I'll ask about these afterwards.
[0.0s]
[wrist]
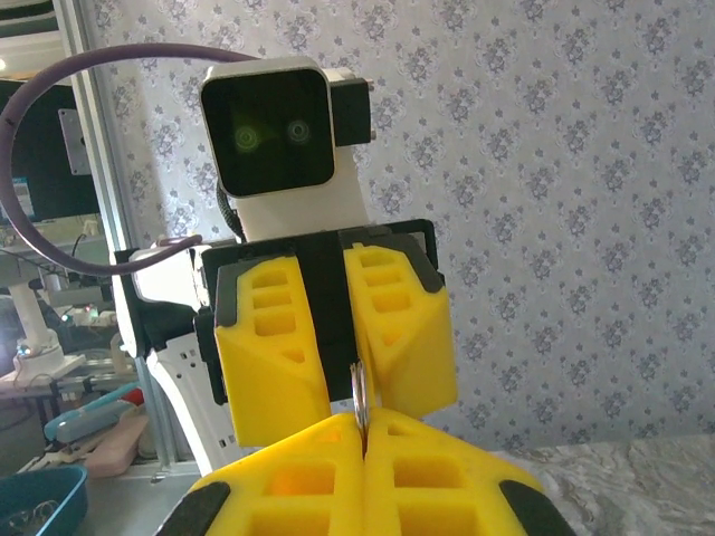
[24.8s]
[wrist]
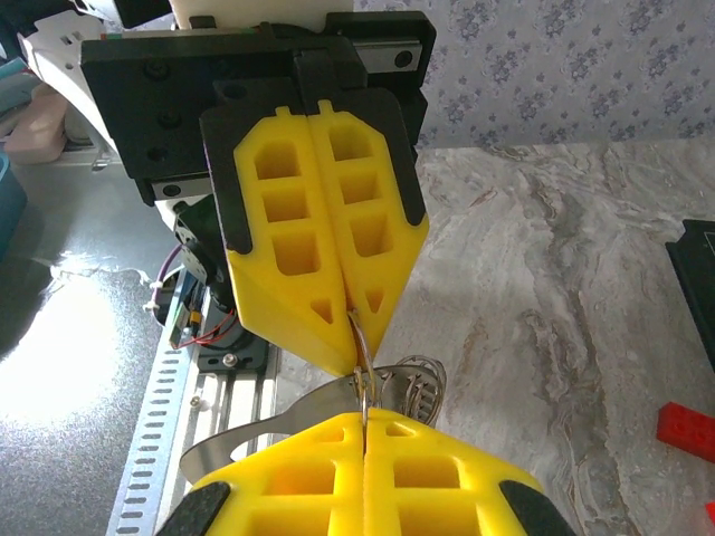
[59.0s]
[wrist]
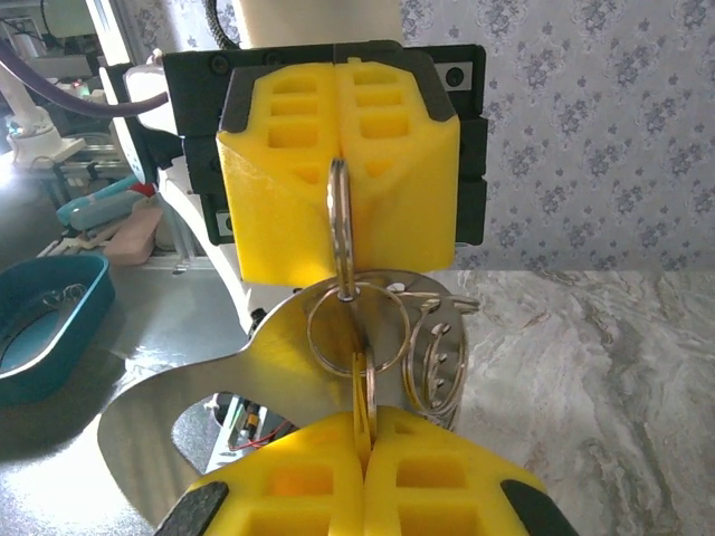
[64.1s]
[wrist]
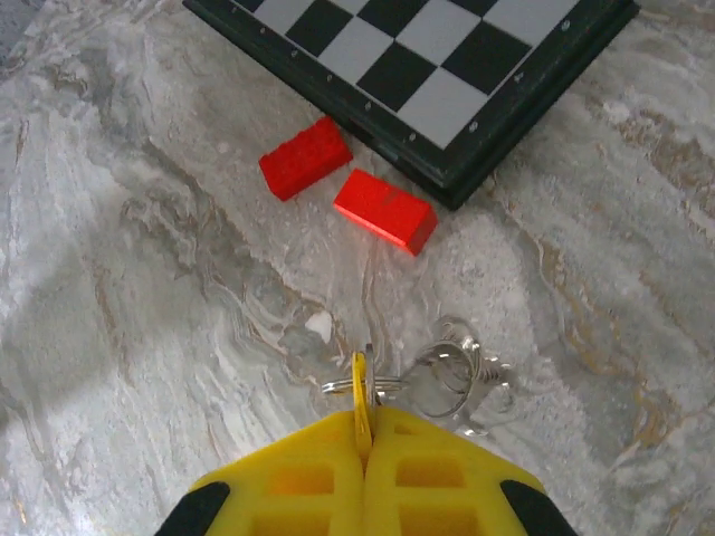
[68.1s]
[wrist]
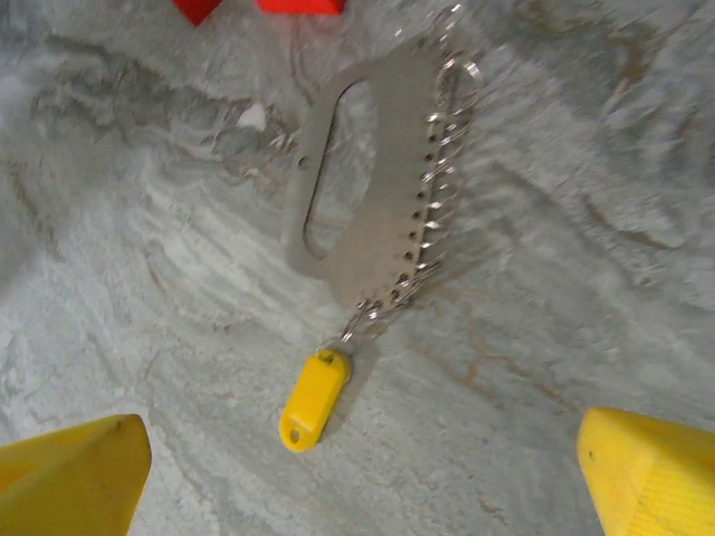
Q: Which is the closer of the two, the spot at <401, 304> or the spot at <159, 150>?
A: The spot at <401, 304> sits closer.
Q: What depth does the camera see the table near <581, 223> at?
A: It's 183 millimeters away.
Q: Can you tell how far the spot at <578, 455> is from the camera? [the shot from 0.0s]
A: It's roughly 674 millimeters from the lens.
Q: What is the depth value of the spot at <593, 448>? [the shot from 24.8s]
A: About 387 millimeters from the camera.
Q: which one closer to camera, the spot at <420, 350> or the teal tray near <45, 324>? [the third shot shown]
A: The spot at <420, 350> sits closer.
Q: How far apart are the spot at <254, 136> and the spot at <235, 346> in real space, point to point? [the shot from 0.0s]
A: 82 millimeters
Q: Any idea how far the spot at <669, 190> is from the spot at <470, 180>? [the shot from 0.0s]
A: It comes to 311 millimeters.
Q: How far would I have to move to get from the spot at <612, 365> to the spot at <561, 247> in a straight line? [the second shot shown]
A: They're about 159 millimeters apart.
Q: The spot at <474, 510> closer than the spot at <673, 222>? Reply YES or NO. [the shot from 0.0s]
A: YES.
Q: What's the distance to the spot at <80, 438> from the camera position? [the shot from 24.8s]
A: That's 407 millimeters.
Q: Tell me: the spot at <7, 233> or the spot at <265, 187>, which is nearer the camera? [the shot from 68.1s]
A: The spot at <265, 187> is nearer the lens.
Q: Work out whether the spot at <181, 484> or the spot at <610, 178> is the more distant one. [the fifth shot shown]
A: It would be the spot at <181, 484>.
